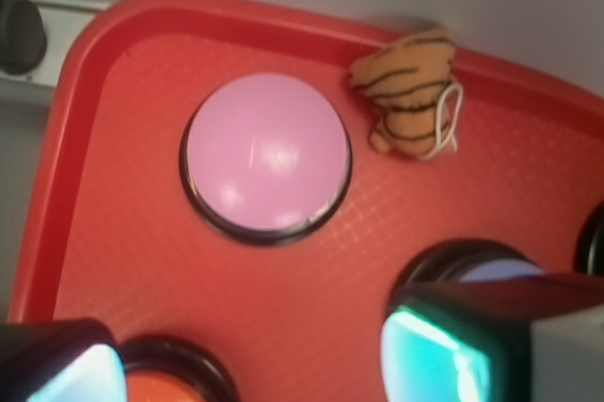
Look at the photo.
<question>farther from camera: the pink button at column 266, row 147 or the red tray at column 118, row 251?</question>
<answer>the red tray</answer>
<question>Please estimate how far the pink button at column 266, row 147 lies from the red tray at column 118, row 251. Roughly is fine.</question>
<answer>about 10 centimeters</answer>
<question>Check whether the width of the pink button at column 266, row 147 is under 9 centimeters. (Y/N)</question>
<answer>Y</answer>
